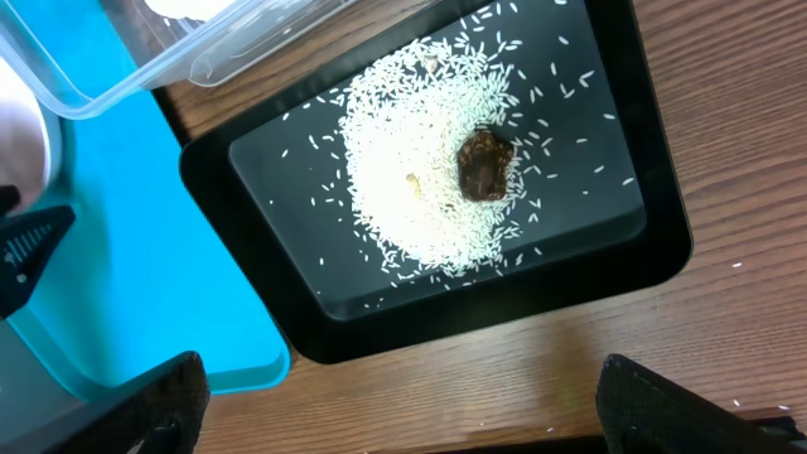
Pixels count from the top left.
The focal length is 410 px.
- the black tray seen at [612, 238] side relative to gripper (left/right): right
- forward distance from the gripper tips along the approach axis to the black tray (mm): 167
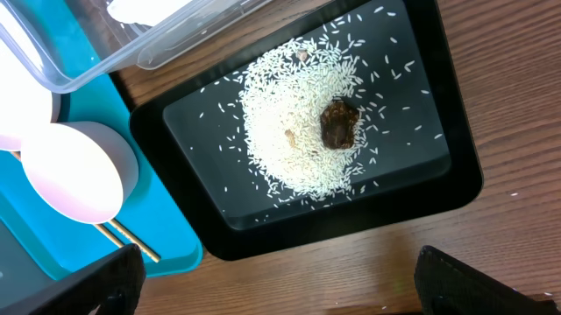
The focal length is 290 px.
- the black tray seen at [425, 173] side relative to gripper (left/right): right
- forward distance from the gripper tips along the approach axis to the black tray (mm): 165
